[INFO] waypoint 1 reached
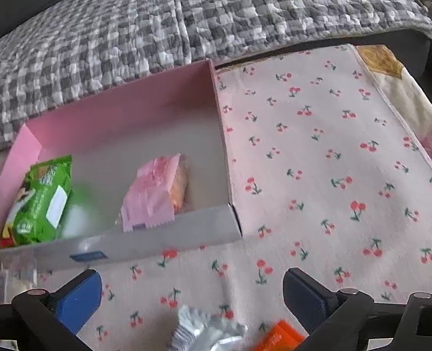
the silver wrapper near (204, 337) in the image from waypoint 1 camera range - 202mm
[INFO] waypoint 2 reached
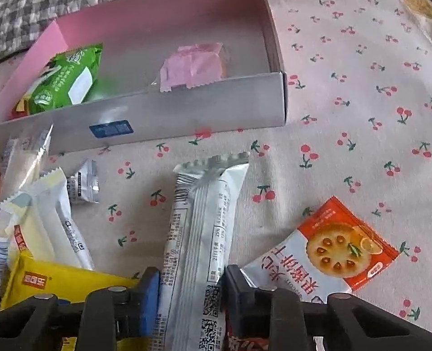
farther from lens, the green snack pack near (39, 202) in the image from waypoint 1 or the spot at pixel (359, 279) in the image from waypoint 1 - the green snack pack near (39, 202) in the image from waypoint 1
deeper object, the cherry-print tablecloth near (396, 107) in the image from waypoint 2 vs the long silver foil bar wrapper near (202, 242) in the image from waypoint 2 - the cherry-print tablecloth
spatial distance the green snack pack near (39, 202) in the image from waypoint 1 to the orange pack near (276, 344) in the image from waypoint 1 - 233mm
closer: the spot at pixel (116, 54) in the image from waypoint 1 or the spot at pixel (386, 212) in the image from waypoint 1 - the spot at pixel (386, 212) in the image from waypoint 1
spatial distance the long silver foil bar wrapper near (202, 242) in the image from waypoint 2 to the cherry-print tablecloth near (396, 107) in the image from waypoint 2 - 185mm
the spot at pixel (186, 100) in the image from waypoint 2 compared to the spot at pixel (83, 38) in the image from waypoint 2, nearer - the spot at pixel (186, 100) in the image from waypoint 2
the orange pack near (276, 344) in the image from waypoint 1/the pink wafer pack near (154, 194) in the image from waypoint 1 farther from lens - the pink wafer pack
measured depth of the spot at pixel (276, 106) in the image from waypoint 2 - 217mm
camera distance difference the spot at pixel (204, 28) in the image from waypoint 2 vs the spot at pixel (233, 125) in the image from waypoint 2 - 102mm
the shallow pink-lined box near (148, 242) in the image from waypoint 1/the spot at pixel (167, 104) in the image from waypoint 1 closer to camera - the shallow pink-lined box near (148, 242) in the image from waypoint 1
